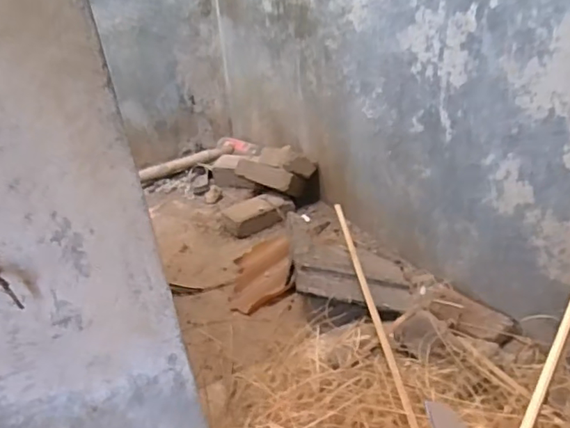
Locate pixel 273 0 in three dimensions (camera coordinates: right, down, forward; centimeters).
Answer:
(-3.5, -60.3, 167.8)

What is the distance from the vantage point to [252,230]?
1.643 metres

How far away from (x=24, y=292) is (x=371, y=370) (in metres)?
0.652

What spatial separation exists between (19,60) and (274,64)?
1.290m

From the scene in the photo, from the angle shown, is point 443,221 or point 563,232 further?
point 443,221

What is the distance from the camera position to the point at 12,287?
0.632 m

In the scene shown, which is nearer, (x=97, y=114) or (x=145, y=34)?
(x=97, y=114)

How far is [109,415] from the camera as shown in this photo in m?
0.778

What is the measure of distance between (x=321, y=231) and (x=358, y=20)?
1.837 ft

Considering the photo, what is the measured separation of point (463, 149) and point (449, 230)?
0.197 m

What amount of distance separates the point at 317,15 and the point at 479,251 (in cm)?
73.9

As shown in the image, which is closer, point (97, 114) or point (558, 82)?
point (97, 114)

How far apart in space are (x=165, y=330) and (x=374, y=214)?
885 mm

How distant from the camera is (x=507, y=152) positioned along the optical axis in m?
1.106

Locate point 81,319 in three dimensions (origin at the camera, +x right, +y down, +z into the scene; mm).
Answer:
(-262, 136, 697)

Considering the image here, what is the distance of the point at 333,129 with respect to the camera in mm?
1611

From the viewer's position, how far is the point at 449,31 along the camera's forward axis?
1.131 m

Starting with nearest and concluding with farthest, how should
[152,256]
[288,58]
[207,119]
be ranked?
1. [152,256]
2. [288,58]
3. [207,119]

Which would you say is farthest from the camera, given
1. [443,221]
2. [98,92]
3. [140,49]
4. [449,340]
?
[140,49]

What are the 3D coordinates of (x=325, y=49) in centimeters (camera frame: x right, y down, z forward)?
(10.3, -42.4, 152.3)

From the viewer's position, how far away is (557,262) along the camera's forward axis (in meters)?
1.053

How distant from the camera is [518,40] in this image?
1.009m

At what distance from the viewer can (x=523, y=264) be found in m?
1.169
